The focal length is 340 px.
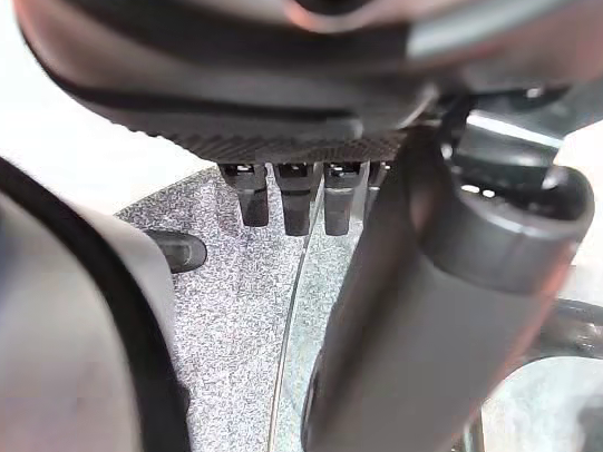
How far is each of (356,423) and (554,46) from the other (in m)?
0.085

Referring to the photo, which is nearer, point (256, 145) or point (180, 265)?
point (256, 145)

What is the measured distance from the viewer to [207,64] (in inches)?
2.11

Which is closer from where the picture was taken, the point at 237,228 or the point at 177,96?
the point at 177,96

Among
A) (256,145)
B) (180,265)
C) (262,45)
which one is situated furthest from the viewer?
(180,265)

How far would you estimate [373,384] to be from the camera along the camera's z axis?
74 millimetres

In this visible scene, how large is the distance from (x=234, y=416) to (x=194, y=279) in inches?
10.37

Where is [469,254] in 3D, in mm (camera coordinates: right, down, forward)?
(28, 5, 55)

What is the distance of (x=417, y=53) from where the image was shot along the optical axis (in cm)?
4.8

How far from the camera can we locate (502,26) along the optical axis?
0.043 metres

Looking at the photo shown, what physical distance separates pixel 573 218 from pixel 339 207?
0.388 feet

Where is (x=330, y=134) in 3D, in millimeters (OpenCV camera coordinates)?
(6, -17, 66)

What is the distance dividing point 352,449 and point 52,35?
0.107 meters

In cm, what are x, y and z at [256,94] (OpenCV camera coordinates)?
(-0.7, -2.2, 5.7)

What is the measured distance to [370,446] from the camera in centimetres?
8.4

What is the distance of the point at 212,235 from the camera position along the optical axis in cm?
60.5

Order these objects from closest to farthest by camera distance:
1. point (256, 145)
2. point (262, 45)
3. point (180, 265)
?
point (262, 45) < point (256, 145) < point (180, 265)

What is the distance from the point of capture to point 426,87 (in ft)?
0.173

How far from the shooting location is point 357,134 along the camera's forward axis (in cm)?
6.6

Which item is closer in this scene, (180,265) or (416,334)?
(416,334)

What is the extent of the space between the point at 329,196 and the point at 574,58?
0.383ft

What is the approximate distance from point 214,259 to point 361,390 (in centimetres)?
55.3

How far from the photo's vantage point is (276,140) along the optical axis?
0.237ft
